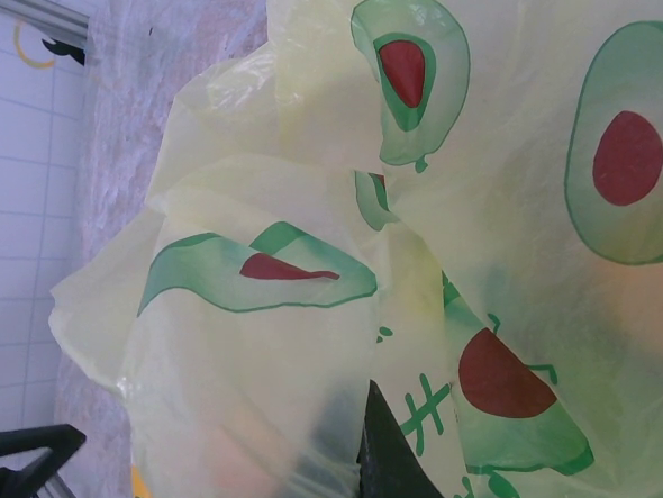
1. How much distance separates the camera from the surface at (624, 188)?
17.1 cm.
2. Depth to the surface at (11, 129), please.
69.6 cm.
3. Find the distance between the surface at (624, 188) and the surface at (501, 253).
5.7 cm.
4. Of the surface at (643, 319) and the surface at (75, 225), is the latter farther from the camera?
Yes.
